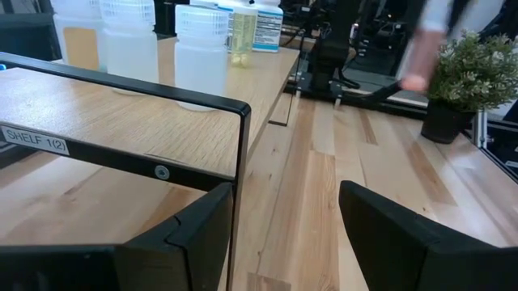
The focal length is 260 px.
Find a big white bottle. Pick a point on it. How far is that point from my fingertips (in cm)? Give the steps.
Where the fingertips would meet: at (285, 194), depth: about 11.0 cm
Big white bottle: at (128, 14), depth: about 15.8 cm
Ahead = object depth - fingertip depth = 15.8 - 11.0 = 4.8 cm
Right of the fingertips: about -9.1 cm
Down from the fingertips: about -10.0 cm
Straight-line distance = sqrt(ahead^2 + right^2 + down^2) = sqrt(4.8^2 + (-9.1)^2 + (-10.0)^2) = 14.3 cm
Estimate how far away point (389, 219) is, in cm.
7.1
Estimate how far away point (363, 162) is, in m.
0.449
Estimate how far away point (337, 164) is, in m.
0.430
